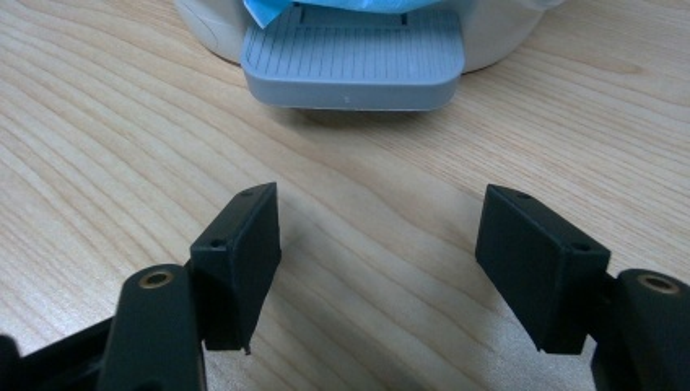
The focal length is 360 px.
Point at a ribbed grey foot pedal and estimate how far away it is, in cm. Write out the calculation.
Position in the image: (331, 59)
Opposite edges: (241, 54), (462, 62)
Size in pixels = √((462 − 241)² + (62 − 54)²) = 221 px
Actual size ≈ 6.7 cm
Distance from the camera = focal length × actual size ÷ size in pixels = 360 × 6.7 ÷ 221 = 10.9 cm
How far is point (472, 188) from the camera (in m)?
0.12
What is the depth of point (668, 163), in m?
0.12
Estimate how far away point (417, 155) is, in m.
0.13
